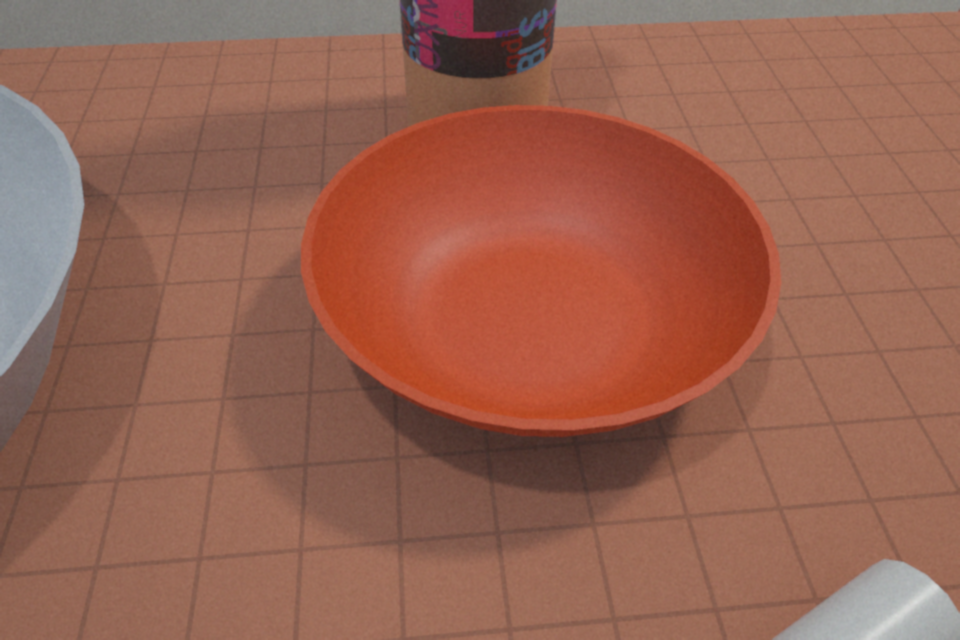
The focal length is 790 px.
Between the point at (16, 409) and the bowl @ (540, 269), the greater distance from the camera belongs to the bowl @ (540, 269).
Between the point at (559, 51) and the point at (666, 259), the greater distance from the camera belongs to the point at (559, 51).
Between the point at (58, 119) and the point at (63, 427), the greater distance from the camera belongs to the point at (58, 119).
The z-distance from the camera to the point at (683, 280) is 262 millimeters.
